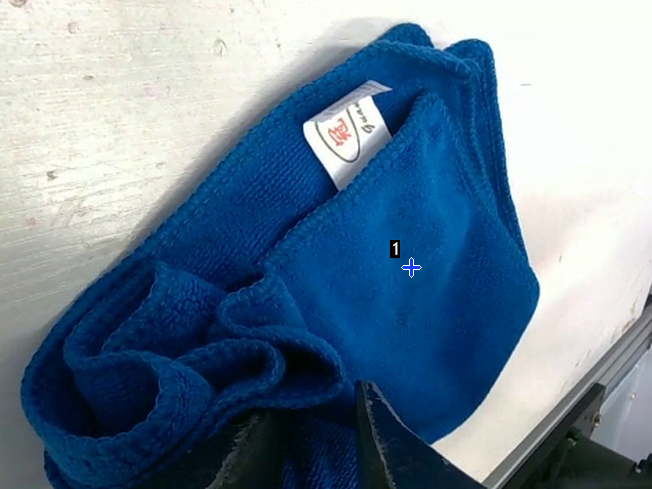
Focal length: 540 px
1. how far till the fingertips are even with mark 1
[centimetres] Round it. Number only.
5
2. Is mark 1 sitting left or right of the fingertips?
right
